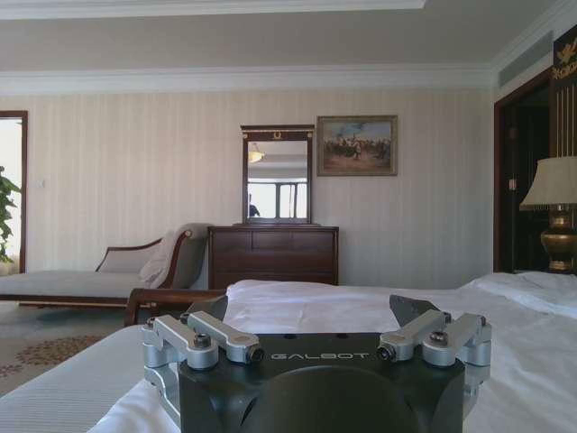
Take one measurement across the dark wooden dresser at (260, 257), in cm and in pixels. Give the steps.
Real size ≈ 111.9 cm
Endpoints: (209, 257), (337, 257)
Size in the image = 337 − 209 = 128 px
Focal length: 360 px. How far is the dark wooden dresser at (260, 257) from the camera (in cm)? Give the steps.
Distance = focal length × real size / size in the image = 360 × 111.9 / 128 = 314.7 cm
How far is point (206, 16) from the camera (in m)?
2.695
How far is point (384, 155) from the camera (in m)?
3.523
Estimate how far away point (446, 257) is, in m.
3.491
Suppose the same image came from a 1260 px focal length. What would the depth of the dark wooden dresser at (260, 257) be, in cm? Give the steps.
Distance = focal length × real size / size in the image = 1260 × 111.9 / 128 = 1101.5 cm
